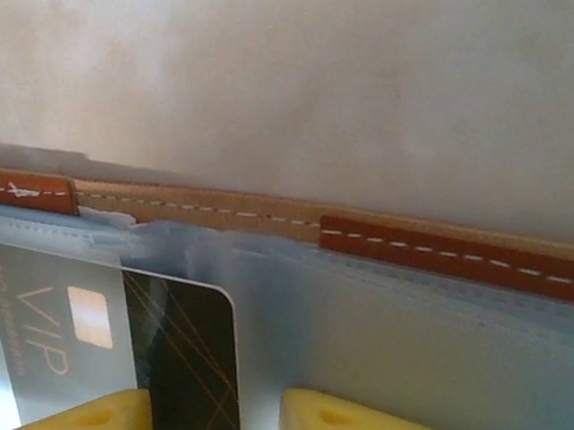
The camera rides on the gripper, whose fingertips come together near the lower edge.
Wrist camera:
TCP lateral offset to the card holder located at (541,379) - Right: 4 cm
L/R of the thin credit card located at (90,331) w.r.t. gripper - Left
